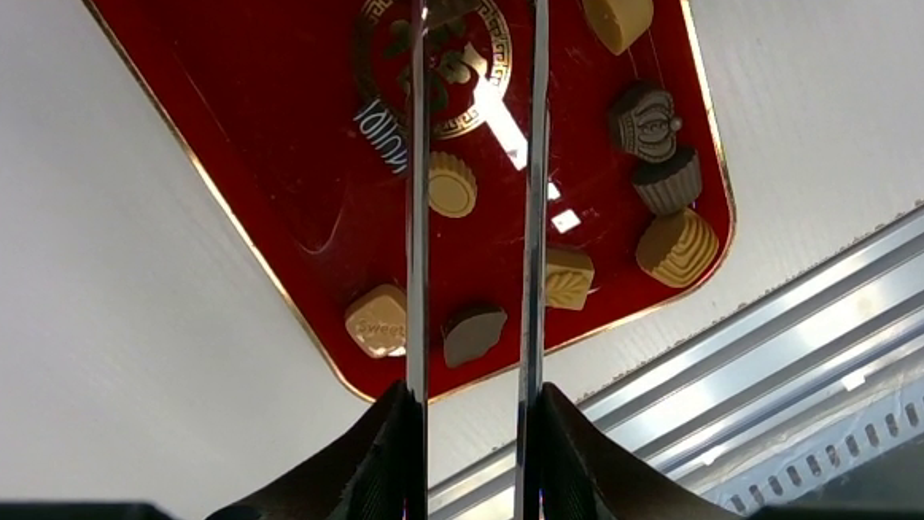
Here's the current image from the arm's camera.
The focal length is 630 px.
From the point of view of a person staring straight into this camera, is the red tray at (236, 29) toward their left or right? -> right
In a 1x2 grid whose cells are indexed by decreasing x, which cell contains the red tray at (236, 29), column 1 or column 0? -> column 1
